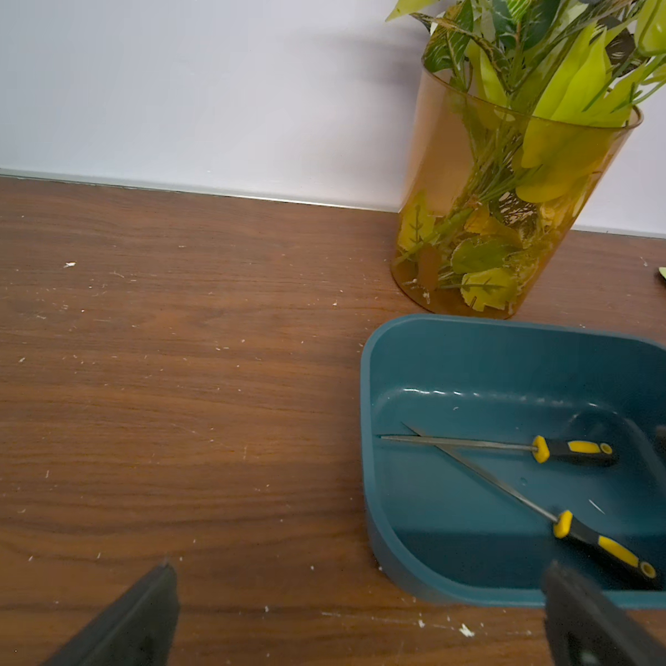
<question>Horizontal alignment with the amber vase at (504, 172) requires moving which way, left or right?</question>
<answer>Confirmed: right.</answer>
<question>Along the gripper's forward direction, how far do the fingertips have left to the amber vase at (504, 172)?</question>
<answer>About 0.240 m.</answer>
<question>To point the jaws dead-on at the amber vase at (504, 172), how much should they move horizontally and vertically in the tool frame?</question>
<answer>It's 0.110 m to the right and 0.080 m up in the gripper's frame.</answer>
